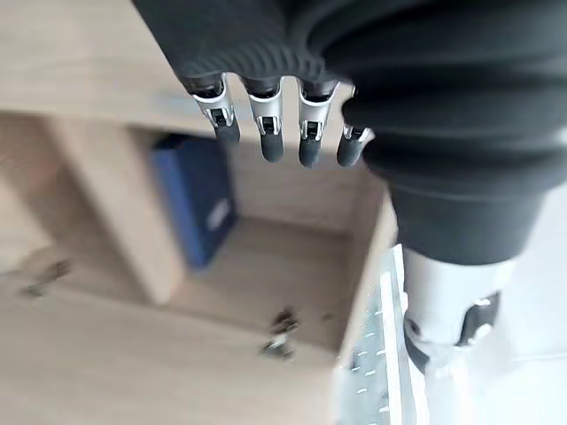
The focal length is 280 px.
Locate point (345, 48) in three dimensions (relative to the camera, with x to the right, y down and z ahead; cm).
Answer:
(1.1, -3.4, 5.2)

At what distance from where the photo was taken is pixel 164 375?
0.48m

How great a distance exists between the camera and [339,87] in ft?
0.67

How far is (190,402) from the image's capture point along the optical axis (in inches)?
18.12

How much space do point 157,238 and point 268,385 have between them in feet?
1.09

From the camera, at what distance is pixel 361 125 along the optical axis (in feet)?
0.20

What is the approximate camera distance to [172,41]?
7.3 cm

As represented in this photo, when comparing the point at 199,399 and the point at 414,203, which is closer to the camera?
the point at 414,203

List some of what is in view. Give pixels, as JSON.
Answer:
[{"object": "folder", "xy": [199, 208]}]

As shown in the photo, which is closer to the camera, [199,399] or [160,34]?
[160,34]

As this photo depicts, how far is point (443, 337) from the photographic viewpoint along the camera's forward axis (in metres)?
0.08

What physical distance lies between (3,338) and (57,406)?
19.0cm

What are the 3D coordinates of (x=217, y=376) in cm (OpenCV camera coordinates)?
(-12.6, 26.3, 48.8)

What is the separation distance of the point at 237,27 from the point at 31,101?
35.3cm

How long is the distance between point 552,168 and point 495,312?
39 mm

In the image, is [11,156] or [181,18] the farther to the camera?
[11,156]

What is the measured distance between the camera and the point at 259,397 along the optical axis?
46.8 centimetres

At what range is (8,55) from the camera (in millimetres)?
256
